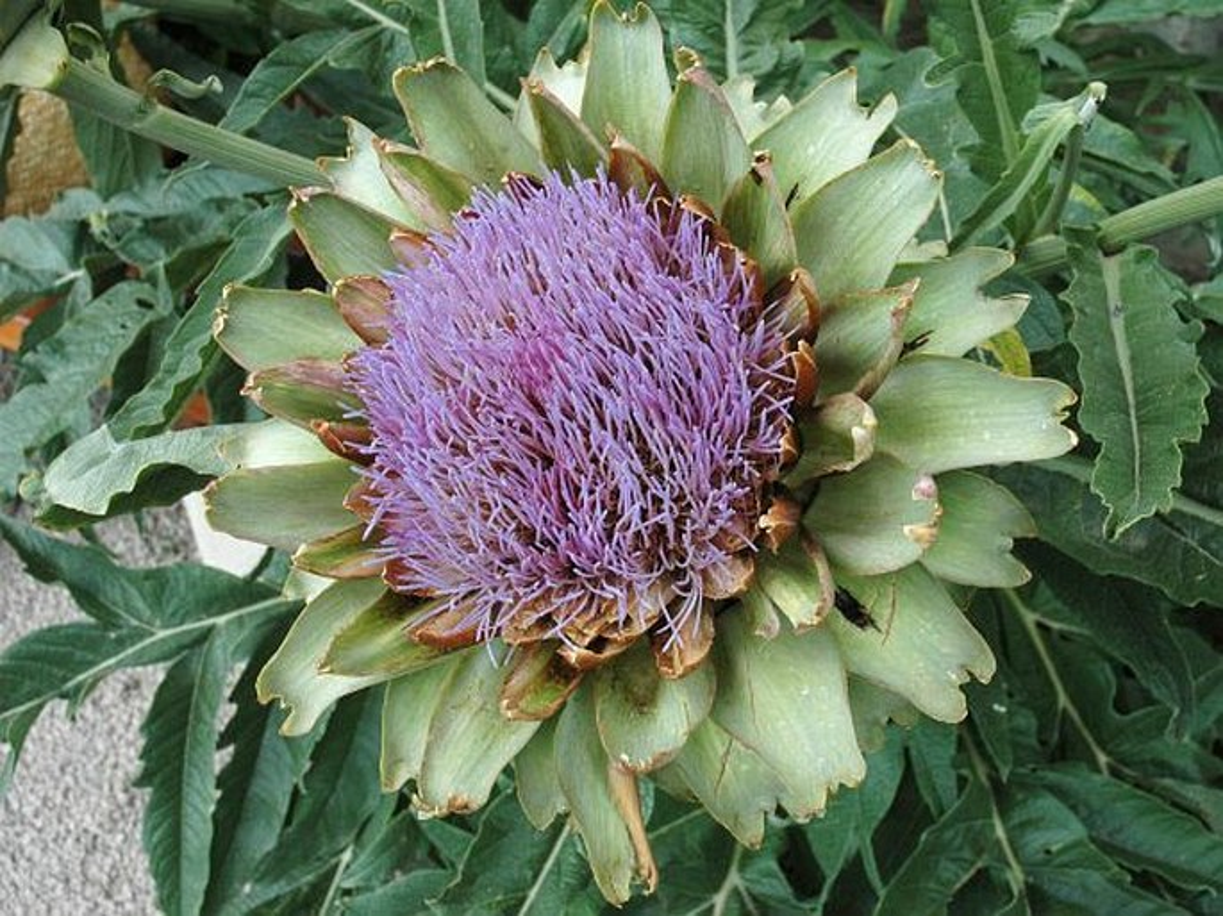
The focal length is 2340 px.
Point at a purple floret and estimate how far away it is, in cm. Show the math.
Position in the image: (570, 411)
Edge pixels: (499, 632), (627, 197)
Span in the image = √((627 − 499)² + (632 − 197)²) = 453 px
Actual span ≈ 7.2 cm
Distance = focal length × actual span / span in the image = 2340 × 7.2 / 453 = 37.2 cm
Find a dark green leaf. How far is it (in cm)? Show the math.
Position in the image: (1132, 379)
Edge pixels: (1122, 254), (1147, 515)
Span in the image = √((1147 − 1122)² + (515 − 254)²) = 262 px
Actual span ≈ 4.3 cm
Distance = focal length × actual span / span in the image = 2340 × 4.3 / 262 = 38.4 cm
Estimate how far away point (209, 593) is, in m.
0.494
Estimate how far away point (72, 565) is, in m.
0.489
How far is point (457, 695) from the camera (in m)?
0.367
